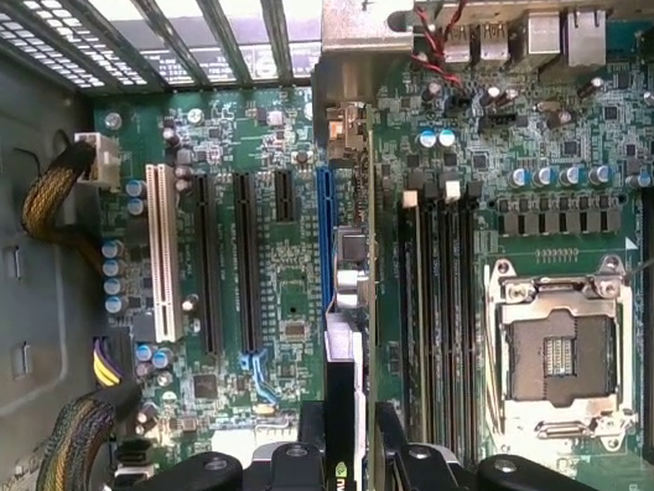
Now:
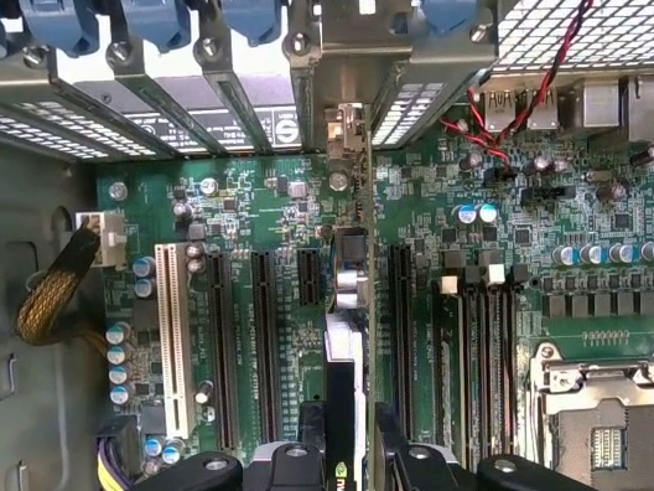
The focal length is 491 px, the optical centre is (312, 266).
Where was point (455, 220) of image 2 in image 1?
[418, 146]
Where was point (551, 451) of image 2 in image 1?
[508, 360]
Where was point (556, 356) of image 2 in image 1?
[511, 272]
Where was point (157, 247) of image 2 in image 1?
[148, 167]
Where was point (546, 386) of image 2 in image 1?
[503, 299]
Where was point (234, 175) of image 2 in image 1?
[218, 106]
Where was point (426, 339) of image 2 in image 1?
[392, 256]
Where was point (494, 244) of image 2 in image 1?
[454, 169]
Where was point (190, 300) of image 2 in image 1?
[178, 220]
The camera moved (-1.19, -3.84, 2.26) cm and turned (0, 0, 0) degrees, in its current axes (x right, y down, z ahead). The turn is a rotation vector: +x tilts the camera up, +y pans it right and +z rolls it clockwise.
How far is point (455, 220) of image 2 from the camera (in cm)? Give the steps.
In image 1: (418, 146)
Lens distortion: small
With the camera's turn undone = (418, 146) rotated by (0, 0, 0) degrees = (418, 146)
Shift in y = 146 - 220 = -74 px
Pixels from centre = 146 - 266 = -120 px
Depth = (focal length * move down - pixels from centre * move ahead) / shift = (491 * (-3.84) - (-120) * 2.26) / (-74) = (-1885.44 - (-271.2)) / (-74) = -1614.24 / (-74) = 21.8 cm
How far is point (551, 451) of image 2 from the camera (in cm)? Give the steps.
In image 1: (508, 360)
Lens distortion: small
With the camera's turn undone = (508, 360) rotated by (0, 0, 0) degrees = (508, 360)
Shift in y = 360 - 451 = -91 px
Pixels from centre = 360 - 266 = 94 px
Depth = (focal length * move down - pixels from centre * move ahead) / shift = (491 * (-3.84) - 94 * 2.26) / (-91) = (-1885.44 - 212.44) / (-91) = -2097.88 / (-91) = 23.1 cm
